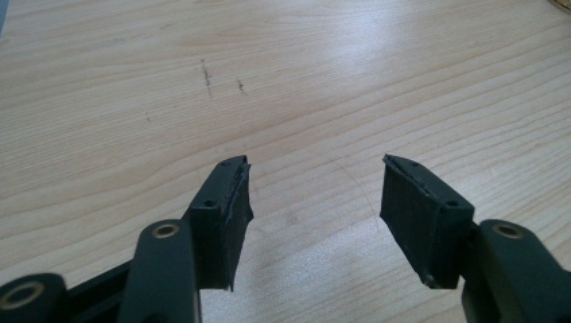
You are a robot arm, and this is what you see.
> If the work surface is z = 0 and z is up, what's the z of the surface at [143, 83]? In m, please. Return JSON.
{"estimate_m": 0.000}
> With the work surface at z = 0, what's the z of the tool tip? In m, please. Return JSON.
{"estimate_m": 0.042}
